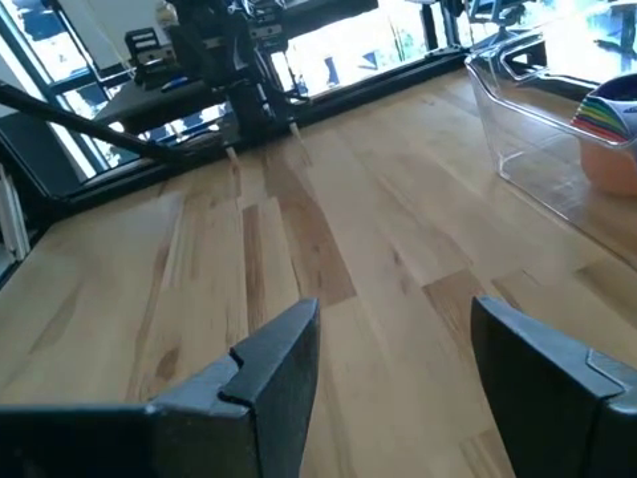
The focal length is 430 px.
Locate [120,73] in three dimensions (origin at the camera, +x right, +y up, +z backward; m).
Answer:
(-1.308, 1.097, -2.975)

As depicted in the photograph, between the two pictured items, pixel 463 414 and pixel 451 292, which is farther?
pixel 451 292

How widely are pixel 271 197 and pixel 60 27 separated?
333.4 cm

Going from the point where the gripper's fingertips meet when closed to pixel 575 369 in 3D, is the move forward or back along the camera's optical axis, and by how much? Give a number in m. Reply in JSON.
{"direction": "back", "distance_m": 0.044}

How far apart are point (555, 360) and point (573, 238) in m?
0.272

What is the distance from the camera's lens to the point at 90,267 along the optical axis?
532 millimetres

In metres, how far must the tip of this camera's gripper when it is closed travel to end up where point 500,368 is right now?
0.029

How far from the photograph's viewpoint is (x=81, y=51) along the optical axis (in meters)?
2.934

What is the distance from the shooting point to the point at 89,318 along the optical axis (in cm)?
43.6

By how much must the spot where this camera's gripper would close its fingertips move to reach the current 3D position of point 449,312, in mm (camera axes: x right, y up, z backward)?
(66, -30, -173)

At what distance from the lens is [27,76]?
3011mm

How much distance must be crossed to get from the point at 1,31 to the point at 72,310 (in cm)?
331.4

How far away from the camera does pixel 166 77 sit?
0.539 metres

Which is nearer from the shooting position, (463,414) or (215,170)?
(463,414)

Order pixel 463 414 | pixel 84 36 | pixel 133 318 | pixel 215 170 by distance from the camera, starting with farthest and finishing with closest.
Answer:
pixel 84 36 > pixel 215 170 > pixel 133 318 > pixel 463 414

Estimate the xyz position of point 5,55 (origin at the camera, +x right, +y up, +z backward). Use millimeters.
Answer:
(-1979, 1170, -2919)

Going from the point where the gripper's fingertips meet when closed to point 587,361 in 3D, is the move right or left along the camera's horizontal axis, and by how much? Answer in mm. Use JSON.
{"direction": "right", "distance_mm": 23}

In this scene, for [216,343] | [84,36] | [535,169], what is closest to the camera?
[216,343]

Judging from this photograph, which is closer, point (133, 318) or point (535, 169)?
point (535, 169)

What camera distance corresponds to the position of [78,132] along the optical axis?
668 mm

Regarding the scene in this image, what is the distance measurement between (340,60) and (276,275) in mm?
934

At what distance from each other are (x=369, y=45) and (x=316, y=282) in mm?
981

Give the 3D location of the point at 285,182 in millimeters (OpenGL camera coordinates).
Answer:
(-40, 71, -550)

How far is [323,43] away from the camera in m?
1.130

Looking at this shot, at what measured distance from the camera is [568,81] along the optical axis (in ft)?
1.598

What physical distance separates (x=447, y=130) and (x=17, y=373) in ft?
1.657

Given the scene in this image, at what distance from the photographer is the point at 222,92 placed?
0.673m
